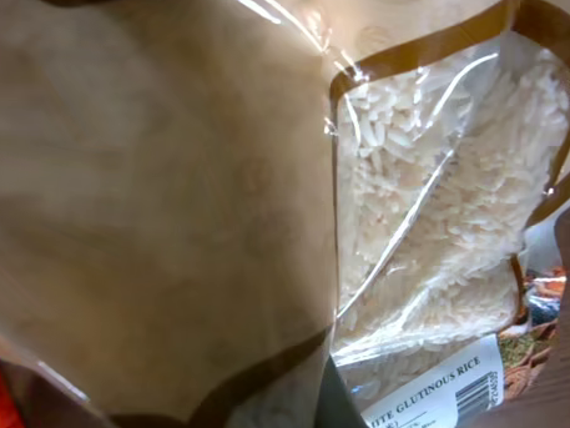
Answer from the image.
Prompt: How long would a straight line from point 435,184 to point 388,68 be? I need it in centimetres. Digits only.
Response: 2.9

Prompt: At what distance from the camera does point 333,140 appear? I need it in centimetres. Digits only.
Response: 8.9

Prompt: Along the viewing direction, how far away is point 387,412? I need it in centimetres. Digits only.
Response: 10.5

Prompt: Of point 510,65 and point 566,276, which is a longer way from the camera?
Response: point 566,276

Prompt: How far apart, point to point, are point 560,94 and point 566,276? I need it in centimetres. Digits only.
Response: 7.9

